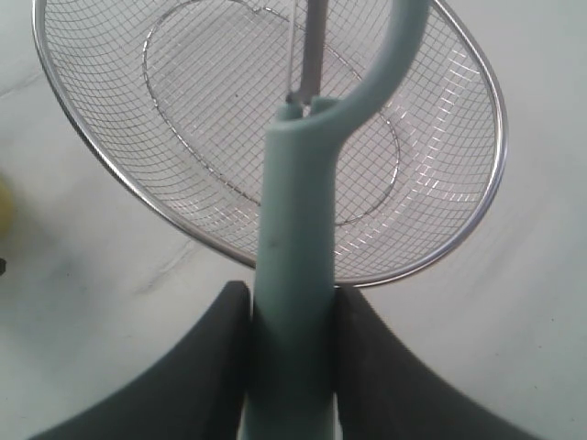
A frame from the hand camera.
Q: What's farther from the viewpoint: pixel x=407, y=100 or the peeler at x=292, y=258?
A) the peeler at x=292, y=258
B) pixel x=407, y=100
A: B) pixel x=407, y=100
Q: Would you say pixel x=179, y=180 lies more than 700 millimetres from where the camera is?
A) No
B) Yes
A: A) No
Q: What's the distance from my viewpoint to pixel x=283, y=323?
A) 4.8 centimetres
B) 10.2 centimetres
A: B) 10.2 centimetres
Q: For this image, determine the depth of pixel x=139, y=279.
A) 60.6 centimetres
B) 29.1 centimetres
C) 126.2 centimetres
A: B) 29.1 centimetres
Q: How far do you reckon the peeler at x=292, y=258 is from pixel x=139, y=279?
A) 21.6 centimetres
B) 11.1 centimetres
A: A) 21.6 centimetres
